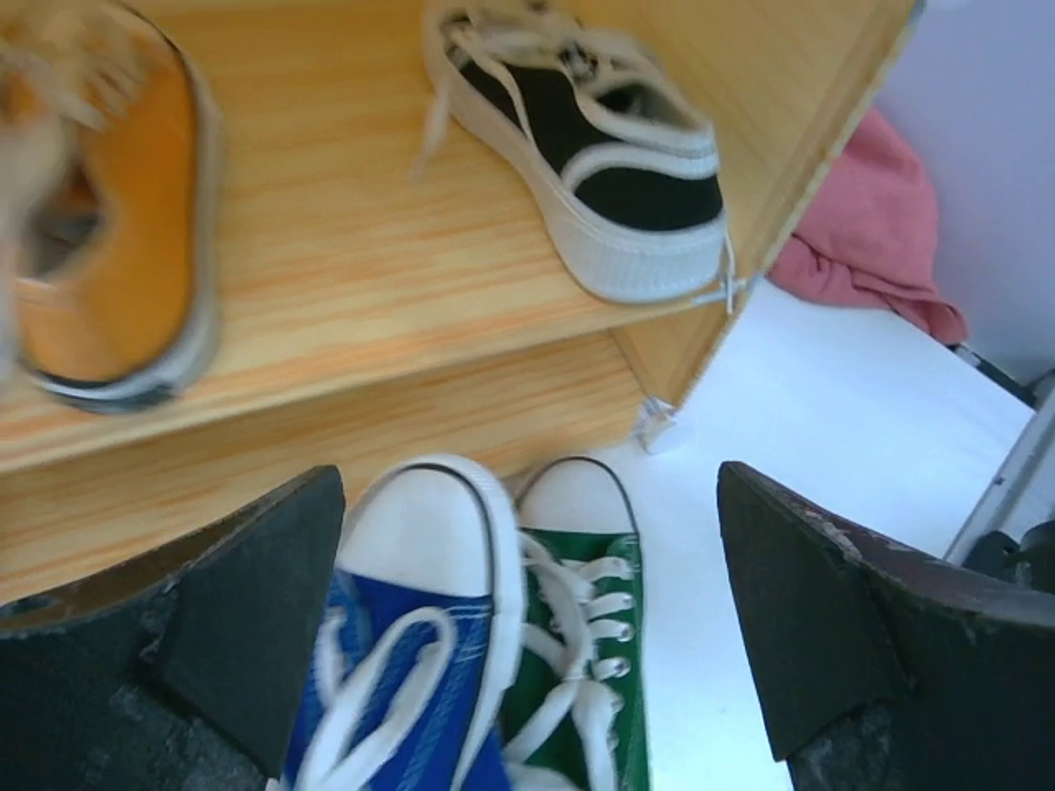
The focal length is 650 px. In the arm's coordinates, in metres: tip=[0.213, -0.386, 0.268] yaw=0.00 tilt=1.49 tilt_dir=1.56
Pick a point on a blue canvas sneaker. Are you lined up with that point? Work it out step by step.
Blue canvas sneaker: pixel (406, 658)
Spot straight below the gripper: (496, 611)
Error right in the picture ≈ -0.031 m
Error up in the picture ≈ -0.019 m
Picture right, in the arm's axes = (cos(yaw), sin(yaw)) = (cos(0.00), sin(0.00)) = (1.000, 0.000)
Picture up, in the arm's axes = (-sin(yaw), cos(yaw)) = (0.000, 1.000)
Move = error right · picture right + error up · picture up = -0.031 · (1.000, 0.000) + (-0.019) · (0.000, 1.000) = (-0.031, -0.019) m
Goal = tip + move = (0.213, -0.386) + (-0.031, -0.019) = (0.182, -0.405) m
Distance to move = √((-0.031)² + (-0.019)²) = 0.036 m
Lined up (within 0.02 m)? 0.036 ≥ 0.02, so no
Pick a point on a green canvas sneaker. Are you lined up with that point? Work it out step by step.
Green canvas sneaker: pixel (579, 658)
Spot straight below the gripper: (496, 611)
Error right in the picture ≈ 0.045 m
Error up in the picture ≈ 0.001 m
Picture right, in the arm's axes = (cos(yaw), sin(yaw)) = (cos(0.00), sin(0.00)) = (1.000, 0.000)
Picture up, in the arm's axes = (-sin(yaw), cos(yaw)) = (0.000, 1.000)
Move = error right · picture right + error up · picture up = 0.045 · (1.000, 0.000) + 0.001 · (0.000, 1.000) = (0.045, 0.001) m
Goal = tip + move = (0.213, -0.386) + (0.045, 0.001) = (0.258, -0.385) m
Distance to move = √(0.045² + 0.001²) = 0.045 m
Lined up (within 0.02 m)? 0.045 ≥ 0.02, so no
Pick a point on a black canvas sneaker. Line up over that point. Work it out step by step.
Black canvas sneaker: pixel (602, 142)
Spot straight below the gripper: (496, 611)
Error right in the picture ≈ 0.033 m
Error up in the picture ≈ 0.166 m
Picture right, in the arm's axes = (cos(yaw), sin(yaw)) = (cos(0.00), sin(0.00)) = (1.000, 0.000)
Picture up, in the arm's axes = (-sin(yaw), cos(yaw)) = (0.000, 1.000)
Move = error right · picture right + error up · picture up = 0.033 · (1.000, 0.000) + 0.166 · (0.000, 1.000) = (0.033, 0.166) m
Goal = tip + move = (0.213, -0.386) + (0.033, 0.166) = (0.246, -0.220) m
Distance to move = √(0.033² + 0.166²) = 0.169 m
Lined up already (within 0.02 m)? 0.169 ≥ 0.02, so no
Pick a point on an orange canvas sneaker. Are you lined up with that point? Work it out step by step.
Orange canvas sneaker: pixel (109, 246)
Spot straight below the gripper: (496, 611)
Error right in the picture ≈ -0.150 m
Error up in the picture ≈ 0.109 m
Picture right, in the arm's axes = (cos(yaw), sin(yaw)) = (cos(0.00), sin(0.00)) = (1.000, 0.000)
Picture up, in the arm's axes = (-sin(yaw), cos(yaw)) = (0.000, 1.000)
Move = error right · picture right + error up · picture up = -0.150 · (1.000, 0.000) + 0.109 · (0.000, 1.000) = (-0.150, 0.109) m
Goal = tip + move = (0.213, -0.386) + (-0.150, 0.109) = (0.063, -0.277) m
Distance to move = √((-0.150)² + 0.109²) = 0.185 m
Lined up (within 0.02 m)? 0.185 ≥ 0.02, so no
